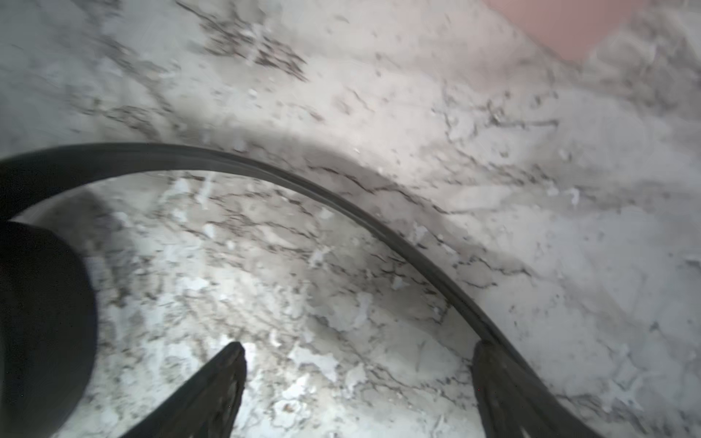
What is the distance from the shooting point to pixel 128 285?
0.450 feet

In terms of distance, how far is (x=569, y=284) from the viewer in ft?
0.394

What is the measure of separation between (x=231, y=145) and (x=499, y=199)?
0.479 feet

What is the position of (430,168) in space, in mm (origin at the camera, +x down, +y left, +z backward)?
(-24, -41, -128)

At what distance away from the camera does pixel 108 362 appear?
0.445 ft

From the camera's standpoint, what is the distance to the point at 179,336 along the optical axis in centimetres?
13.3

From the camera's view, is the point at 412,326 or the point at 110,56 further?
the point at 110,56

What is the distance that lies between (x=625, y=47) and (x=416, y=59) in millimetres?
105

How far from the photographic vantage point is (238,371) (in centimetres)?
9.4

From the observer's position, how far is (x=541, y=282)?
121mm

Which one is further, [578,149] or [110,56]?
[110,56]

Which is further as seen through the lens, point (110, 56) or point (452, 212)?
point (110, 56)

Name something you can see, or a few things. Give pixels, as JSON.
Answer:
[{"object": "storage roll", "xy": [48, 321]}]

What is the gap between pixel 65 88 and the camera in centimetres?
14.7

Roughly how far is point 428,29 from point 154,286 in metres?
0.200

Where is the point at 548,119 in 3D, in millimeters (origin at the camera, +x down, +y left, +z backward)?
(-47, -100, -125)

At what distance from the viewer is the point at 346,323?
5.00 inches

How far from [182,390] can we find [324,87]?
0.135 metres
